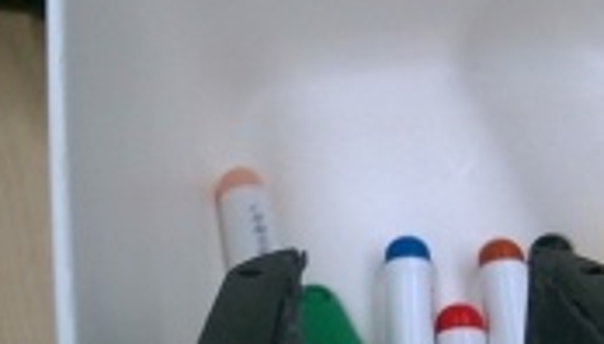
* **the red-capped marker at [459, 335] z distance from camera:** 8.4 inches.
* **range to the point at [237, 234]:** 9.4 inches.
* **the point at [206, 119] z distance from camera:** 9.7 inches.
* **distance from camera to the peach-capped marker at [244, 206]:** 9.6 inches.
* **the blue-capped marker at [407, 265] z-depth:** 9.0 inches.
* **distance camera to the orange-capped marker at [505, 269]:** 8.9 inches.
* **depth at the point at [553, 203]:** 10.0 inches.
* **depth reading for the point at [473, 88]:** 10.8 inches.
